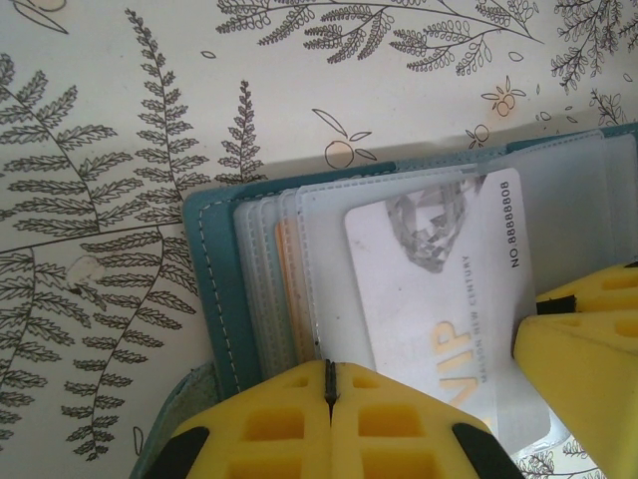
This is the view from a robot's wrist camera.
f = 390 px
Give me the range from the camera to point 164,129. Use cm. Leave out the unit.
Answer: 9
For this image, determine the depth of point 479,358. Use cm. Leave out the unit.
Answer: 11
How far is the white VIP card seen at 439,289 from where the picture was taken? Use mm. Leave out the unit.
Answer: 105
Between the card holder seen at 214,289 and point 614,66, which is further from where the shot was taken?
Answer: point 614,66
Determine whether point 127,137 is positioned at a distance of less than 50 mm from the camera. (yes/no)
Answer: No.
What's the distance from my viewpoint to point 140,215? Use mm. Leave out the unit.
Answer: 88
